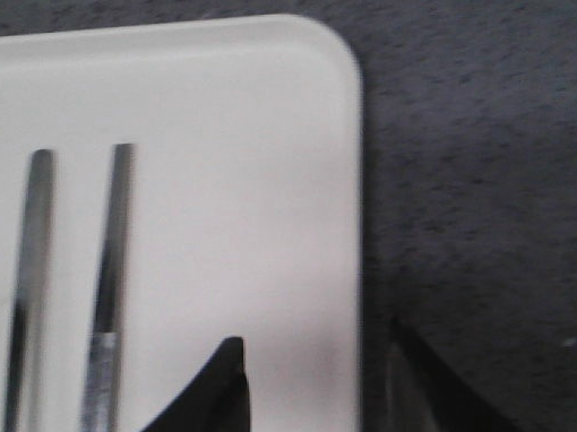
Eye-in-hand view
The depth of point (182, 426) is 8 cm.
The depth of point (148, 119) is 23 cm.
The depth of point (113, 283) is 22 cm.
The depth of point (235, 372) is 10 cm.
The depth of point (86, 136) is 24 cm.
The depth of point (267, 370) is 21 cm.
